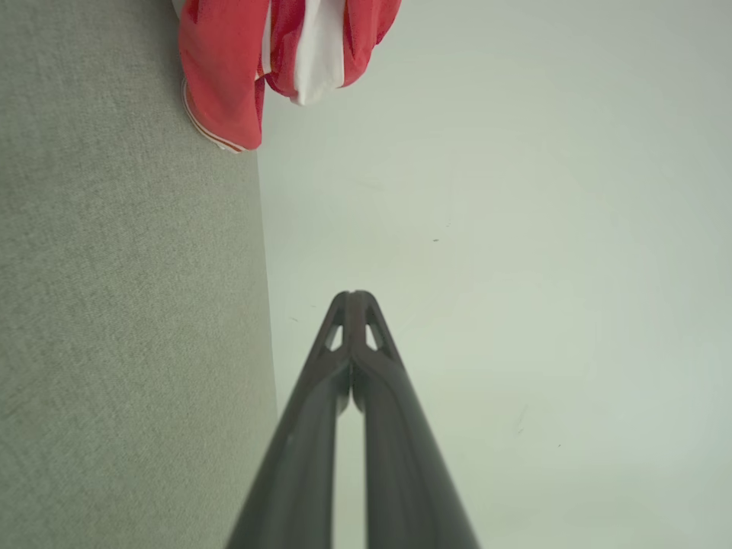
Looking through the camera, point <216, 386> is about 27.4 cm away.
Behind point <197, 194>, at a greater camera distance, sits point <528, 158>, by 30.7 cm.
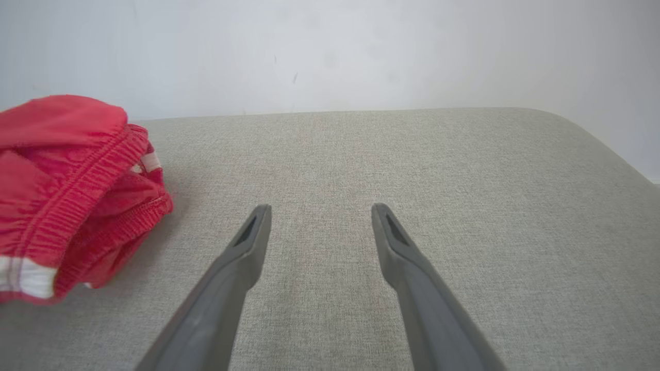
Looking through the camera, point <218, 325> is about 6.0 cm away.
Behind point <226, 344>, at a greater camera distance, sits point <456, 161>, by 19.0 cm.
